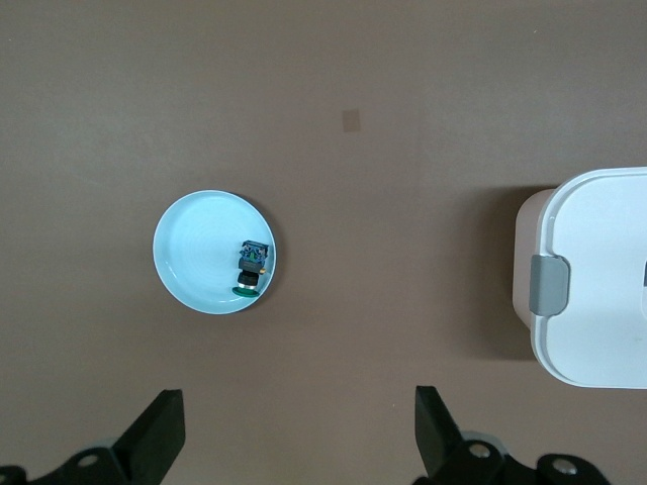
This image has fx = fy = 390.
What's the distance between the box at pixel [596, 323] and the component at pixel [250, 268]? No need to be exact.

Around 424mm

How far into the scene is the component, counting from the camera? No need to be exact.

Around 557mm

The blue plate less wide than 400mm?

Yes

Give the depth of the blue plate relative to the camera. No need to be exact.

Around 590mm

